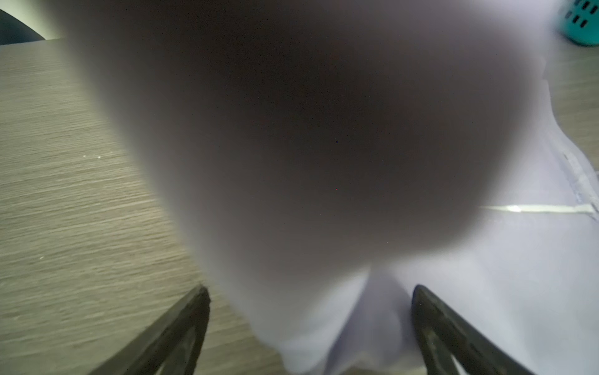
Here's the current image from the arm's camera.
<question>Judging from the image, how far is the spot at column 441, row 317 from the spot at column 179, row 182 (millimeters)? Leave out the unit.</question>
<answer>188</answer>
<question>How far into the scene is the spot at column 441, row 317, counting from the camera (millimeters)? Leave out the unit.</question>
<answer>75</answer>
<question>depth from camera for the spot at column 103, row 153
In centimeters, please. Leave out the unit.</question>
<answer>19.3</answer>
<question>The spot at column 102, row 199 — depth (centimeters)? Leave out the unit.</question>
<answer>16.8</answer>
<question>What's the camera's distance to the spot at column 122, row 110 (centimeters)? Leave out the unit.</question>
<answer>22.0</answer>
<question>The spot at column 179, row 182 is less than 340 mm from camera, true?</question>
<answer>Yes.</answer>
